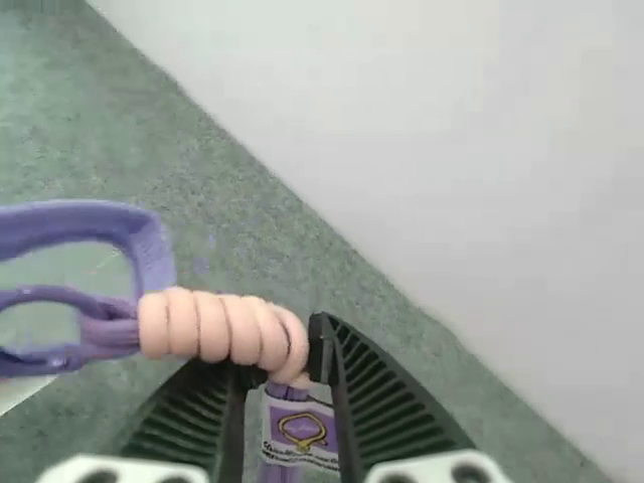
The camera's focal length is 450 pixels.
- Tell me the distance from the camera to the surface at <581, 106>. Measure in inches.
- about 14 inches
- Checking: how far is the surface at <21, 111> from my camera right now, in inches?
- about 14 inches
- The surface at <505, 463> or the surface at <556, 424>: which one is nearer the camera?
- the surface at <505, 463>
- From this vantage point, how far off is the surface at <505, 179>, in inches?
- about 16 inches
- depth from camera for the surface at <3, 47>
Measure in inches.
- about 15 inches
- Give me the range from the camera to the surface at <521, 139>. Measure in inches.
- about 15 inches
